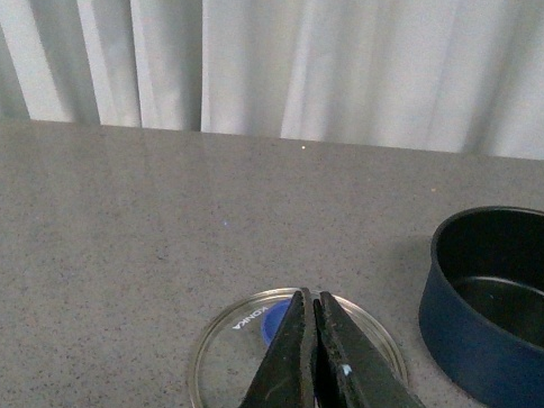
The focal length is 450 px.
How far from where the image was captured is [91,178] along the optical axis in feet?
1.992

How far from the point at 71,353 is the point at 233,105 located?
44.3 centimetres

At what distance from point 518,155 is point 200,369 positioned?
57.7 cm

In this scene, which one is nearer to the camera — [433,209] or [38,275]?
[38,275]

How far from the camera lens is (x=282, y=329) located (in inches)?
3.27

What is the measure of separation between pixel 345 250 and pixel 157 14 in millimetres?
408

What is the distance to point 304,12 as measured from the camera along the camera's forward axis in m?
0.591

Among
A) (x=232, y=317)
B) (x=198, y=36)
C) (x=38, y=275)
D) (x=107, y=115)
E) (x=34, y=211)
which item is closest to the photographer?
(x=232, y=317)

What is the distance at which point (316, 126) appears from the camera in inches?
27.27

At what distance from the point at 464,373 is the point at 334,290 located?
135mm

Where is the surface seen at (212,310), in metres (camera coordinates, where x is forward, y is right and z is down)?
(0.403, -0.053, 0.096)

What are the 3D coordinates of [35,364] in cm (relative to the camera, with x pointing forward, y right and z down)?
(35.0, -18.8, 12.8)

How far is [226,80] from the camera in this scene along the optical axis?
2.184 ft

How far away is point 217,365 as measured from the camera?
35.1cm

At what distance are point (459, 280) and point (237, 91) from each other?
0.416 m

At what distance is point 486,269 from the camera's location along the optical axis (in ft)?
1.426

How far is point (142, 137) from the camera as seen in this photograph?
2.366 feet

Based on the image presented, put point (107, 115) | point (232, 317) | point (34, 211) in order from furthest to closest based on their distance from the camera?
point (107, 115), point (34, 211), point (232, 317)

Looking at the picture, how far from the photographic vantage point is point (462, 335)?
0.318 meters

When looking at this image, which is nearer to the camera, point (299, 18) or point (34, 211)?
point (34, 211)

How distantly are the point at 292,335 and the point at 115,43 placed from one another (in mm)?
668

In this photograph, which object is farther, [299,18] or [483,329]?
[299,18]

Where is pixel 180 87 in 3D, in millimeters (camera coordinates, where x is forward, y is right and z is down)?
(692, -141, -180)
